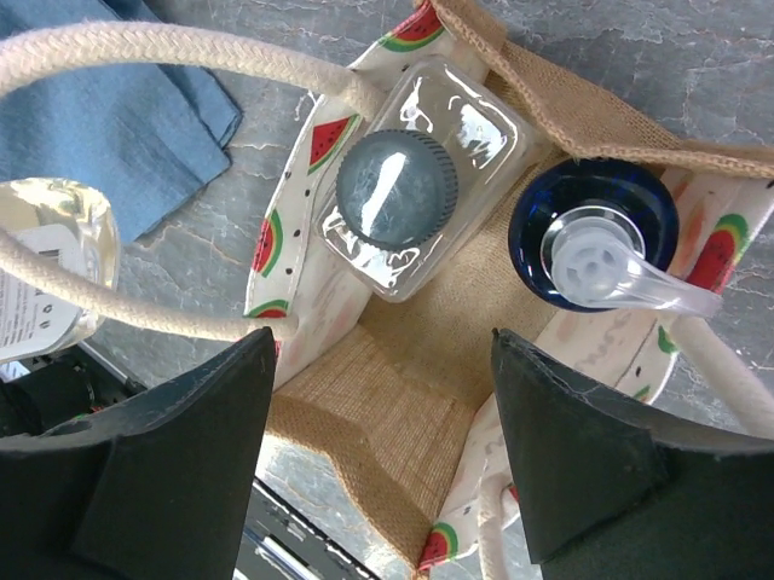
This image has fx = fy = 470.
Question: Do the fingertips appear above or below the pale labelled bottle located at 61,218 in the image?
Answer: Below.

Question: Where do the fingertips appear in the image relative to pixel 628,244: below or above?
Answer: Below.

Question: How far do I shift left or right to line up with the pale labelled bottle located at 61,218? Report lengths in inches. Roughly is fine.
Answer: Left: 6 inches.

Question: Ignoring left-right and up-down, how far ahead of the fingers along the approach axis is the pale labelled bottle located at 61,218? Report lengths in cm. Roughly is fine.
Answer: About 8 centimeters.

